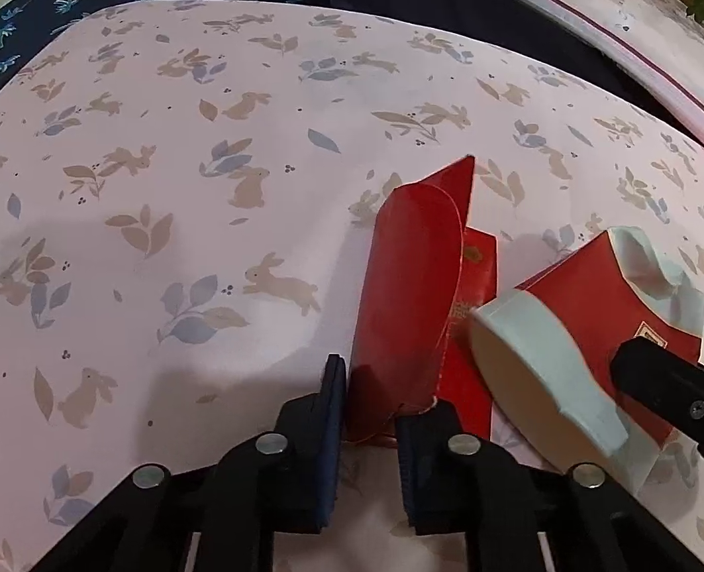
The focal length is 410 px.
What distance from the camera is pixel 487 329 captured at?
124 millimetres

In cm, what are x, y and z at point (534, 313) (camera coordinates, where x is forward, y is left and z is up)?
(12.6, -6.1, -1.0)

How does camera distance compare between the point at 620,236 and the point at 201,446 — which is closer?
the point at 201,446

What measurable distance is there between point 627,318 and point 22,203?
27.3cm

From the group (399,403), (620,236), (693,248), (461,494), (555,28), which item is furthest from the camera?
(555,28)

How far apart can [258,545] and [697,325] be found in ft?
0.57

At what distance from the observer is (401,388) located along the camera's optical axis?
0.326 ft

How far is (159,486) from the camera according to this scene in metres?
0.07

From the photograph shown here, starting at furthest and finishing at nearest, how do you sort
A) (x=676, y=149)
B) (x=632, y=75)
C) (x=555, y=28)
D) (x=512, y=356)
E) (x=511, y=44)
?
(x=511, y=44) > (x=555, y=28) > (x=632, y=75) > (x=676, y=149) > (x=512, y=356)

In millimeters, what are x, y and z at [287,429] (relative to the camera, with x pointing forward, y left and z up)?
(87, 15, -32)

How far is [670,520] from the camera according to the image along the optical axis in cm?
11.3

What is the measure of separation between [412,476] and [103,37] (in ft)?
1.10

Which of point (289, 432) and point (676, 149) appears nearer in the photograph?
point (289, 432)

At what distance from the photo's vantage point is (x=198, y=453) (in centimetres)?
11.4

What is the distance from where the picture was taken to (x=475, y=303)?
0.14m

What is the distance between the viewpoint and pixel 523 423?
12.6 centimetres

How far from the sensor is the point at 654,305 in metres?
0.13

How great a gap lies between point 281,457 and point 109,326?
94mm

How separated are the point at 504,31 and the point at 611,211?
27.4 cm

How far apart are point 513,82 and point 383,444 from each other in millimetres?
231

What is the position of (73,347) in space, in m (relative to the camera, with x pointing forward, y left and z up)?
(0.124, 0.103, -0.024)

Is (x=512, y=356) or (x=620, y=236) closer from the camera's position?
(x=512, y=356)

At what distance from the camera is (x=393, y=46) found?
22.8cm
